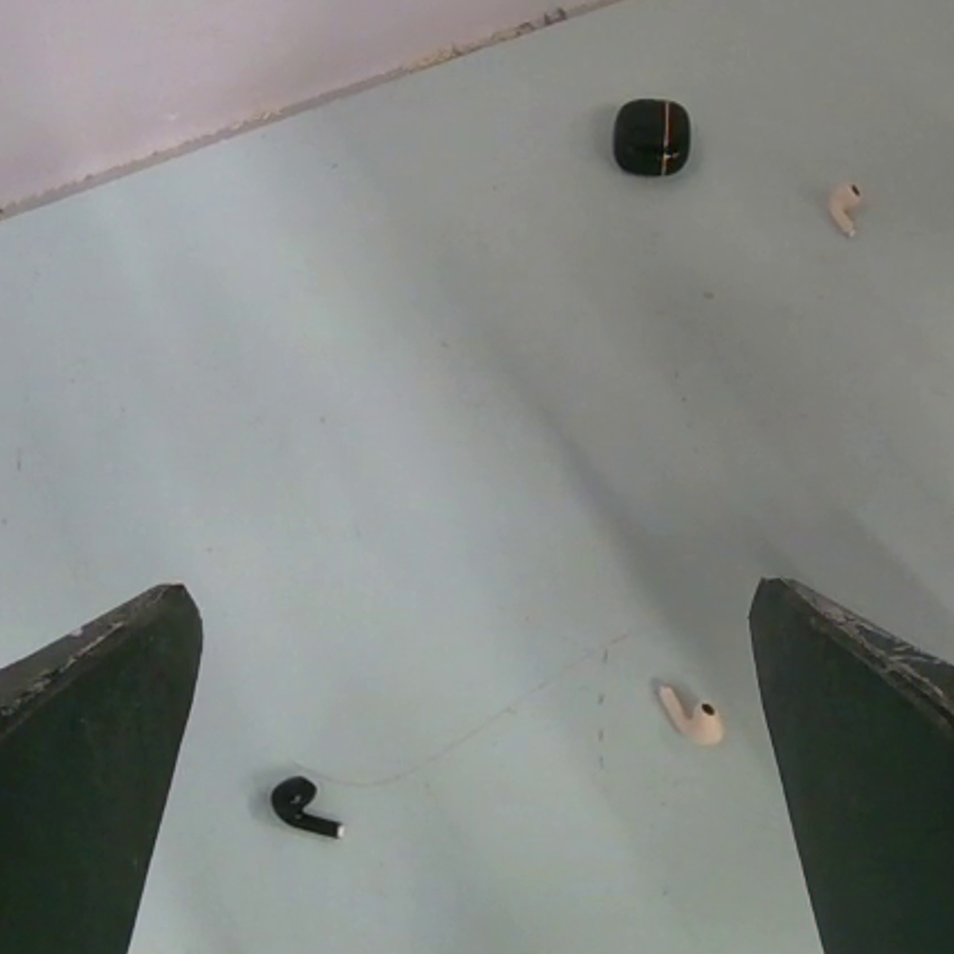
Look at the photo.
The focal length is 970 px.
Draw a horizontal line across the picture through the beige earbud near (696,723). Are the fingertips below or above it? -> above
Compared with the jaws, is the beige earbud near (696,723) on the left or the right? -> right
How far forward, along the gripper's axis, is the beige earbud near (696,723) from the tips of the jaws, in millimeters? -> 98
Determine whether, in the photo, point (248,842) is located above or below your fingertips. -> below
